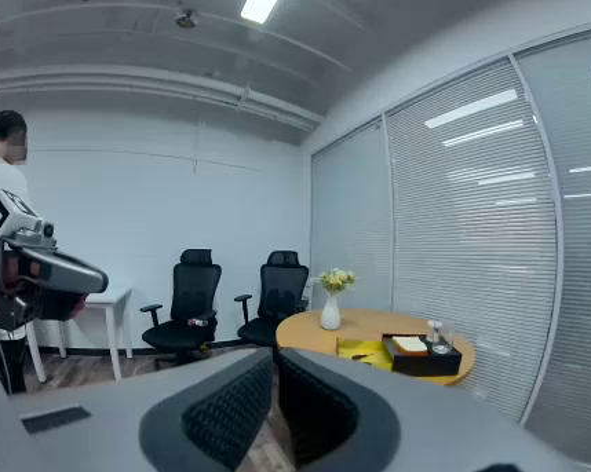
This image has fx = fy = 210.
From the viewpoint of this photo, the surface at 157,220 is 1.87 m away.
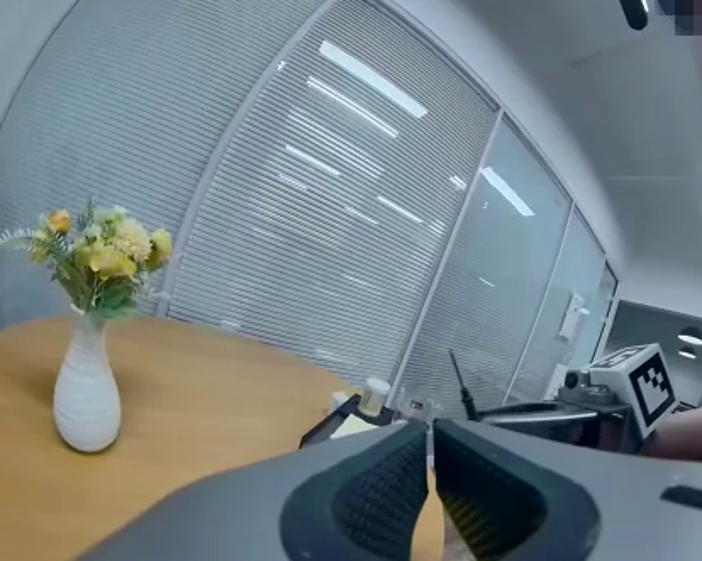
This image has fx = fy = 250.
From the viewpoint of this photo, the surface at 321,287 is 1.10 m away.
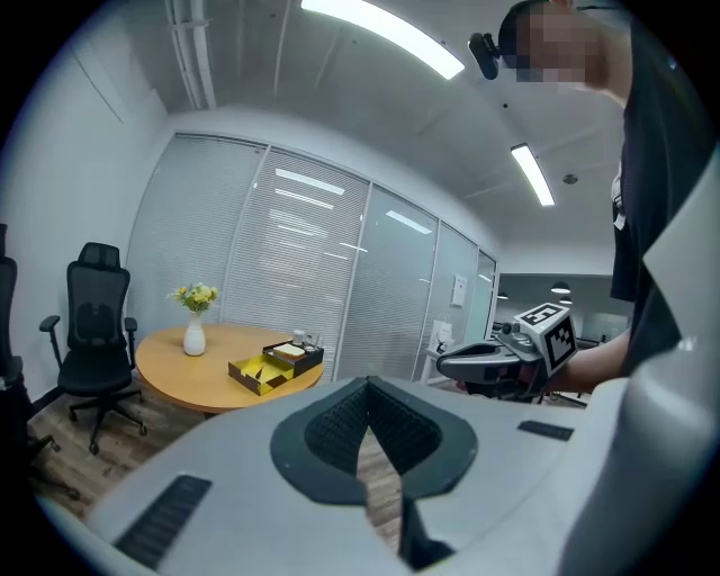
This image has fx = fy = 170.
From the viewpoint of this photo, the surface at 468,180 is 2.40 m away.
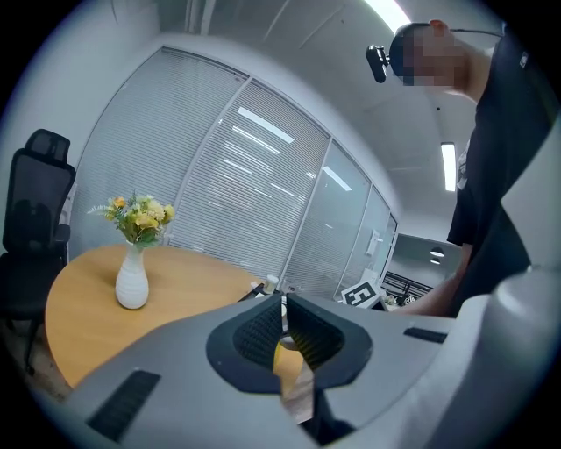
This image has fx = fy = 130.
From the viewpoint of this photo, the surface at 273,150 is 1.10 m away.
